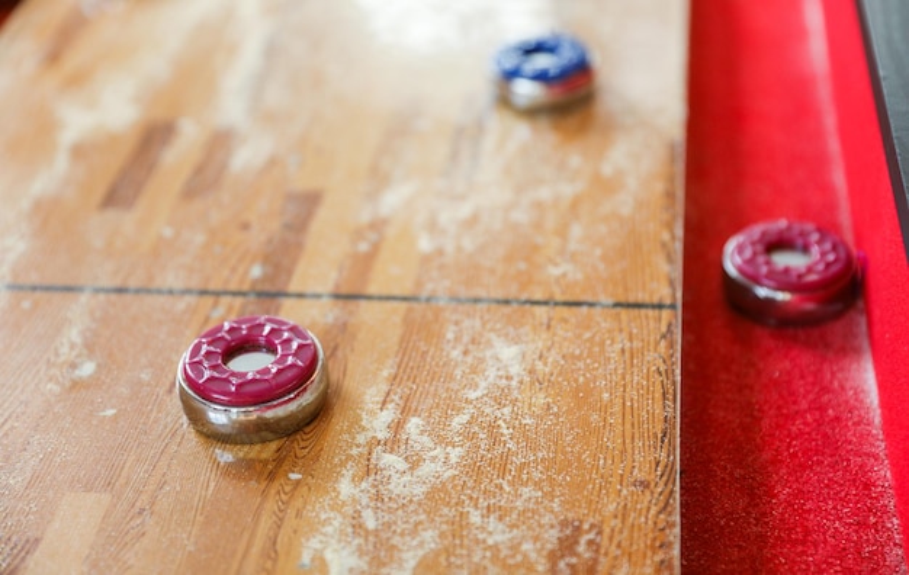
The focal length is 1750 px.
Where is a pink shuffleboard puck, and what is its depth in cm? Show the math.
Pixel: (251, 379)
Endpoints: (179, 392), (324, 366)
Span in the image = √((324 − 179)² + (392 − 366)²) = 147 px
Real span ≈ 5.8 cm
Depth = focal length × real span / span in the image = 1750 × 5.8 / 147 = 69.0 cm
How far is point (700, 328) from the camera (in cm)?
79.3
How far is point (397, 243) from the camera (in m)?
0.800
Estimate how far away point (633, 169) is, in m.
0.845
